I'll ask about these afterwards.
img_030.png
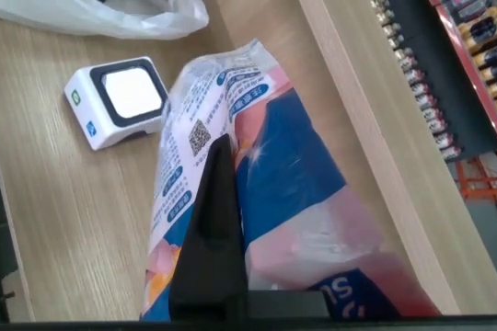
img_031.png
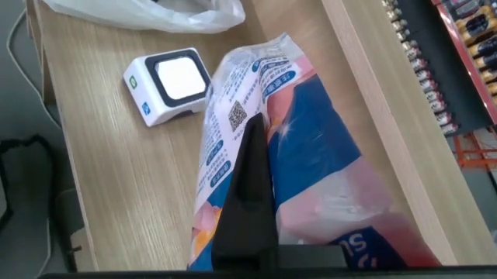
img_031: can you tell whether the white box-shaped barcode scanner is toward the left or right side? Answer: left
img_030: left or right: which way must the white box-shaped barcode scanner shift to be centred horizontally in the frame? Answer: right
